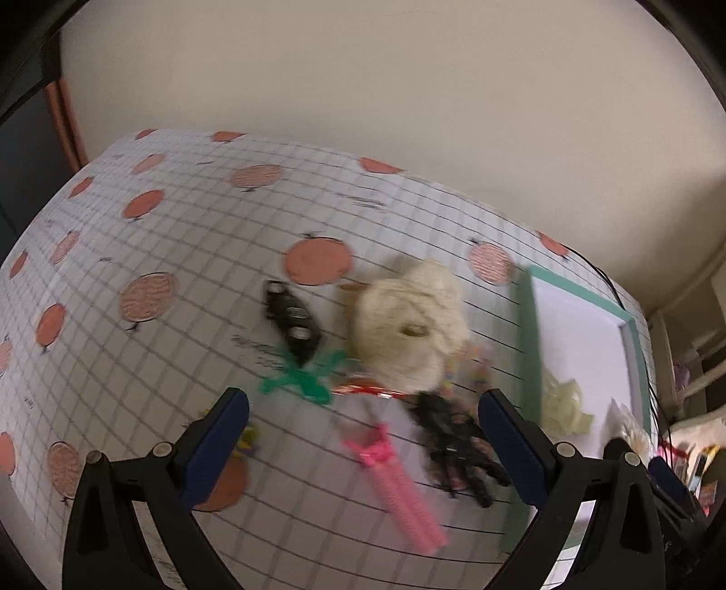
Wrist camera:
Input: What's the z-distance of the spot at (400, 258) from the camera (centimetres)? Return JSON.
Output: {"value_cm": 28}
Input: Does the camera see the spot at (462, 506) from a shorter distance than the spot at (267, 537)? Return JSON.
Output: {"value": false}
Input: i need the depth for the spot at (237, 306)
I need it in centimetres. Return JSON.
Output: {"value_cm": 23}
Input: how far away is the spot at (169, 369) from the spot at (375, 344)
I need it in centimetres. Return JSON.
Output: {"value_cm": 17}
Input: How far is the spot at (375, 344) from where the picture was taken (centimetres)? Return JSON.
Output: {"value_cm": 18}
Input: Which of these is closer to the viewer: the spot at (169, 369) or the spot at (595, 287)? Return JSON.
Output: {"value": "spot at (169, 369)"}
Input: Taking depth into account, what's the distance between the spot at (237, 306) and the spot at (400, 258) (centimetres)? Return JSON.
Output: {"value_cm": 17}
